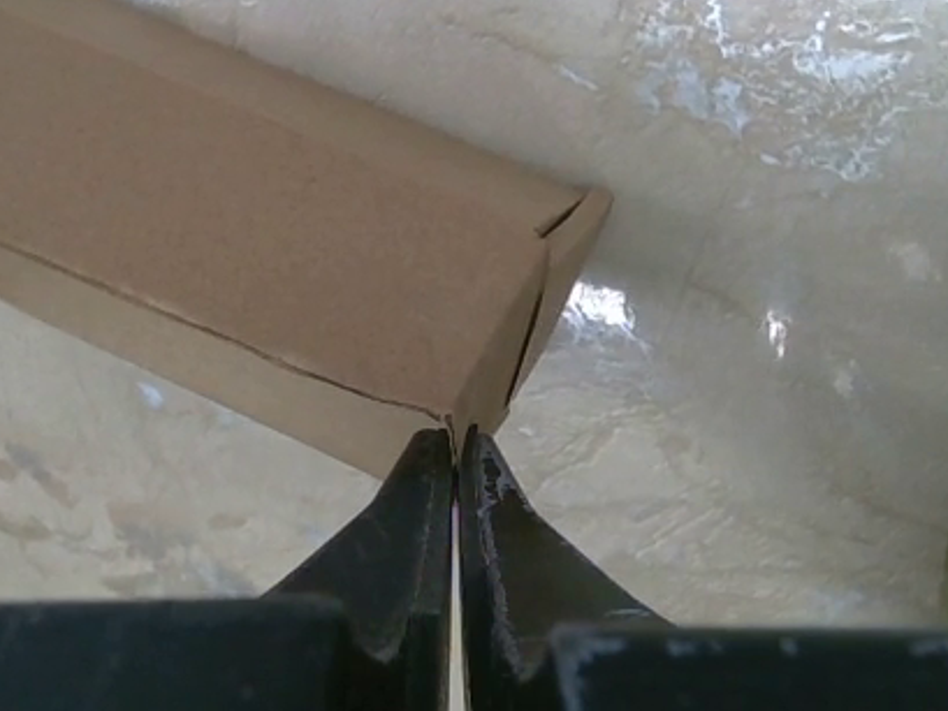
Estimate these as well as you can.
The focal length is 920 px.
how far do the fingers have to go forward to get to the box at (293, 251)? ~1.5cm.
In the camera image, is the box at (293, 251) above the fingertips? Yes.
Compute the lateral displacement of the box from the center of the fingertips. Left 2.4cm.
